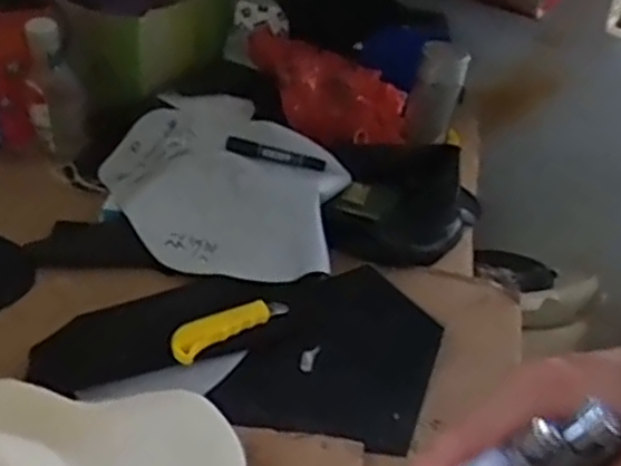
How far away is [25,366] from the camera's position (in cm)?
76.6

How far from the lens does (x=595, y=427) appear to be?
0.271 meters

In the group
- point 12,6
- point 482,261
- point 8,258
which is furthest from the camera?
point 482,261

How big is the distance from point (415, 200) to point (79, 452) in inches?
22.69

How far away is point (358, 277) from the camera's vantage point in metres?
0.881

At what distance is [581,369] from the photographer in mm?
303

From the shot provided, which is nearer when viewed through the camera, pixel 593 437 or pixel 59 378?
pixel 593 437

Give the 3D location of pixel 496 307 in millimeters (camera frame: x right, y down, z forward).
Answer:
(220, 88, 886)

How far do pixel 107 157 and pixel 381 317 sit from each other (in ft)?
1.525

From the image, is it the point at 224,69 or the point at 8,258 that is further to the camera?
the point at 224,69

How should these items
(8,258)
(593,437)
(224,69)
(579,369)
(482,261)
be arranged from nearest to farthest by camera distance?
(593,437), (579,369), (8,258), (224,69), (482,261)

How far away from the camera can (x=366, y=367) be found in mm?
801

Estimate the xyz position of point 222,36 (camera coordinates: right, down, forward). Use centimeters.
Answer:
(-13.4, -30.1, 115.9)

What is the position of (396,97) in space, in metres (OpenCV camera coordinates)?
(0.128, -0.202, 1.119)

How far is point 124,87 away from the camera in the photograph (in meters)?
1.058

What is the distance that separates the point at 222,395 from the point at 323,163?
383 mm

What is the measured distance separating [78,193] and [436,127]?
50.8 cm

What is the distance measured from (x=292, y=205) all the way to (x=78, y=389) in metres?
0.319

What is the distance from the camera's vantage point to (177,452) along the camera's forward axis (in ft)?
2.122

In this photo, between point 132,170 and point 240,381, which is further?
point 132,170

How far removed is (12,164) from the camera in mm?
1028

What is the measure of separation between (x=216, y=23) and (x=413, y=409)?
671 millimetres

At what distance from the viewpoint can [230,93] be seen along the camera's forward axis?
3.655ft
